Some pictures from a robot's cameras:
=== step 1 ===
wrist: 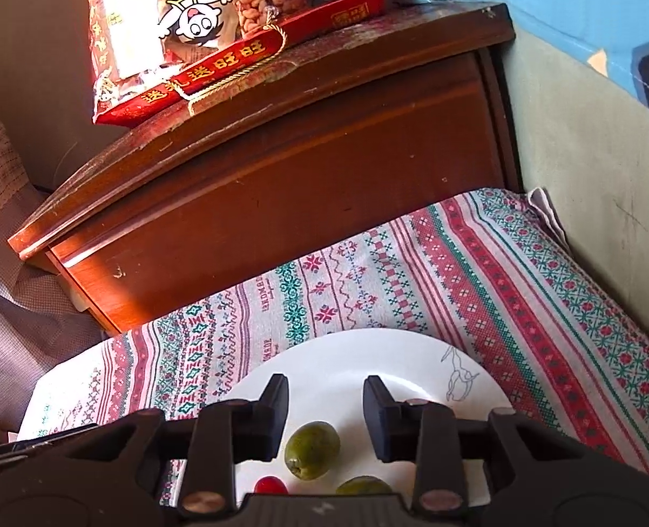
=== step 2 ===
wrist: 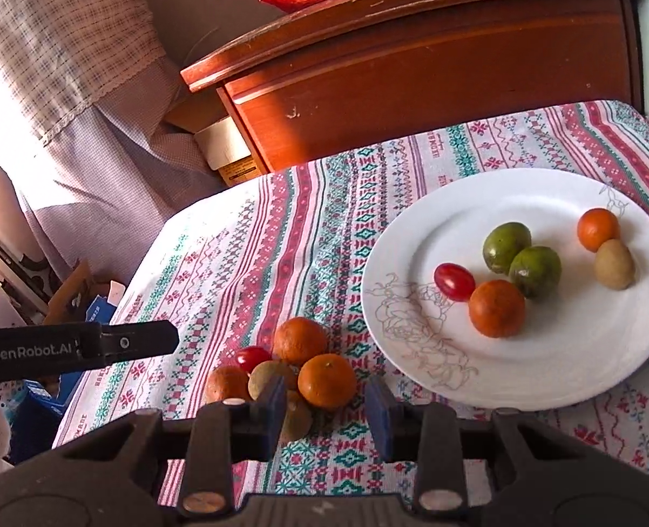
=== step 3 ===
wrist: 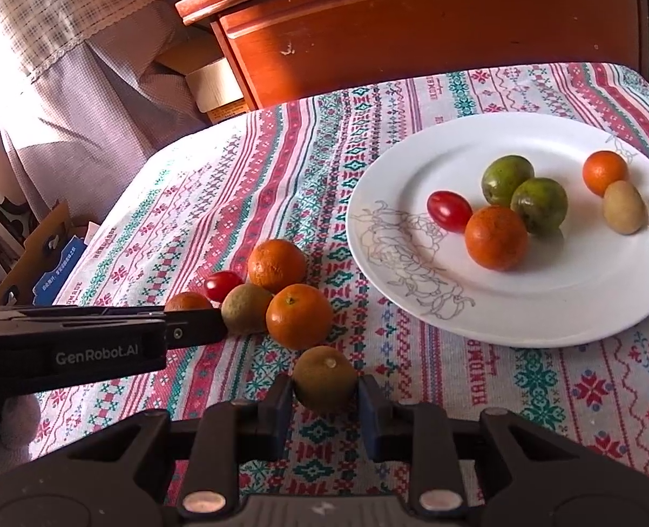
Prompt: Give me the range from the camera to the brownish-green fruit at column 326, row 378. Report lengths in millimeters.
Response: 134 millimeters

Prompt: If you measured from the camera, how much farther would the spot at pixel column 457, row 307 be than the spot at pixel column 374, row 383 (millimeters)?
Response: 46 millimeters

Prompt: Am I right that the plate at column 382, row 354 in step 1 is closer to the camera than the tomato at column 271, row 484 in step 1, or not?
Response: Nope

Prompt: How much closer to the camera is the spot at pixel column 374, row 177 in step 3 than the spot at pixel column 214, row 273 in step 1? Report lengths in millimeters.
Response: 107 millimeters

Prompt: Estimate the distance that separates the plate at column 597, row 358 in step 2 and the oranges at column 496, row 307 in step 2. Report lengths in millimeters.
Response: 60 millimeters

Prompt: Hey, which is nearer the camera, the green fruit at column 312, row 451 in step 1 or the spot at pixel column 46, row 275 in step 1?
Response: The green fruit at column 312, row 451 in step 1

